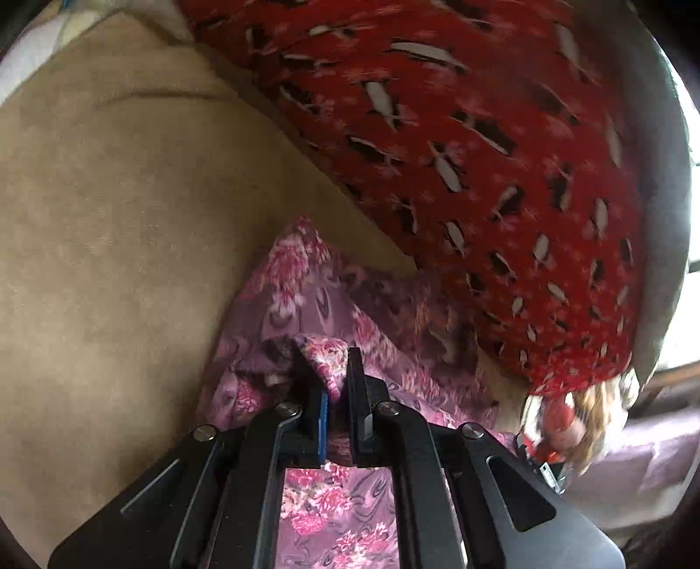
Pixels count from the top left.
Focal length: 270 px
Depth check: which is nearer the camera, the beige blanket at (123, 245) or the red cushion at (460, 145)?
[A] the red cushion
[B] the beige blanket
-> B
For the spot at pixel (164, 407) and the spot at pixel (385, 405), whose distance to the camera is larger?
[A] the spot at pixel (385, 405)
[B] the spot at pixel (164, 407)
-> B
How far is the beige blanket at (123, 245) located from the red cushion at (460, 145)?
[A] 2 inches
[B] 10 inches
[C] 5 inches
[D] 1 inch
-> B
